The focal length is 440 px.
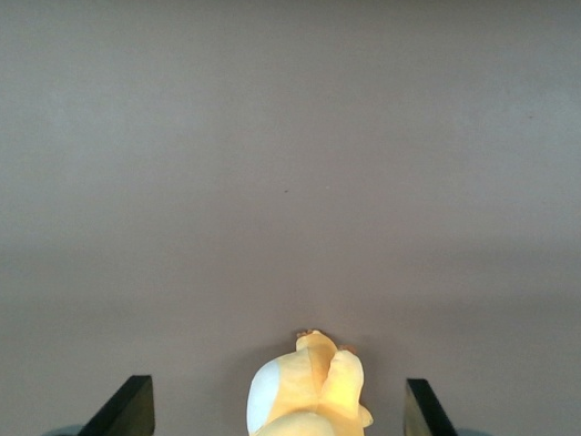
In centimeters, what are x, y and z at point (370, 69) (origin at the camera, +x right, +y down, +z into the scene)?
(9.4, -17.4, 51.3)

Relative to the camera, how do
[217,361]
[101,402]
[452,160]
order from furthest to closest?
[101,402]
[217,361]
[452,160]

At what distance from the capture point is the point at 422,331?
53.7cm

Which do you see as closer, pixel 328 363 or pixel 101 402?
pixel 328 363

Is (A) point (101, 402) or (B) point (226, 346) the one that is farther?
(A) point (101, 402)

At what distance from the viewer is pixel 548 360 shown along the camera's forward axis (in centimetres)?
53.4

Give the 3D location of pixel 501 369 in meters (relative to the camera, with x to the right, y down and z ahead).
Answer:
(0.265, 0.191, 0.538)

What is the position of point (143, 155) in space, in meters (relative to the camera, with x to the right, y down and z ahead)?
(-0.176, -0.075, 0.542)

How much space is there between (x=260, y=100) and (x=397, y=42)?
0.567 feet

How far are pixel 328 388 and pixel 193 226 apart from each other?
0.248m

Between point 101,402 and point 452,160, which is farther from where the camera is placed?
point 101,402

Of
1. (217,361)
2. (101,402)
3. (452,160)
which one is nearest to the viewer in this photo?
(452,160)

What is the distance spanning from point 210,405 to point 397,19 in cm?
52.3

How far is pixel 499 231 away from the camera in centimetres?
52.0

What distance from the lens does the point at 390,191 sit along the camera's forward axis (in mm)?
523

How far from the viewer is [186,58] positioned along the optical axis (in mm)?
527

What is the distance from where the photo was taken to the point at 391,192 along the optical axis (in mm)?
523

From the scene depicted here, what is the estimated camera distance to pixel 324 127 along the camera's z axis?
0.522 metres

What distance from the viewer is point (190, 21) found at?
1.711 ft

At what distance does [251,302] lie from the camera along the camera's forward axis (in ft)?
1.799

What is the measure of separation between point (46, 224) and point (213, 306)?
22.9 cm

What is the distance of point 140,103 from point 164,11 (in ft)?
0.355

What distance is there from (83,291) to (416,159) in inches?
17.40
